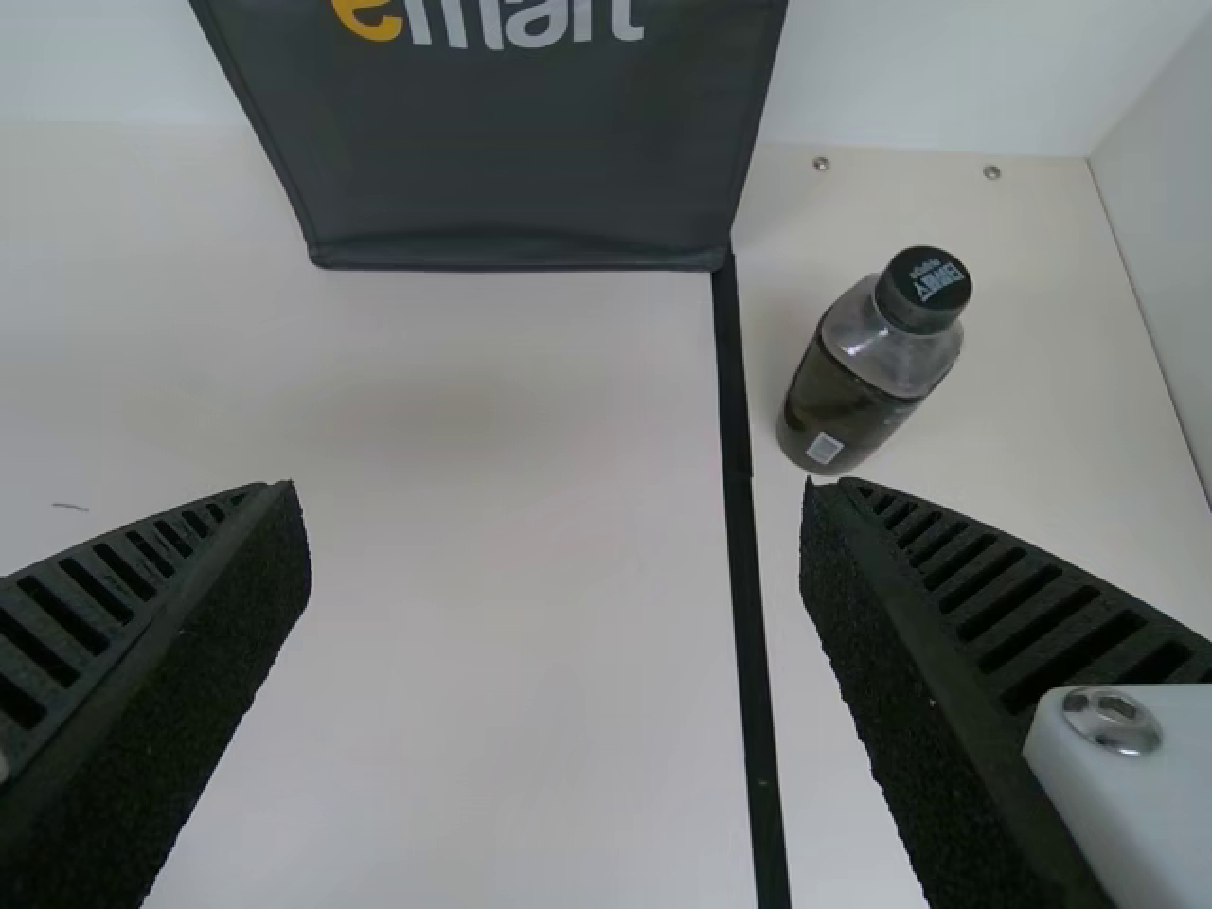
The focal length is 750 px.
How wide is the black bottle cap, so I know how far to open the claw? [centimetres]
3.7
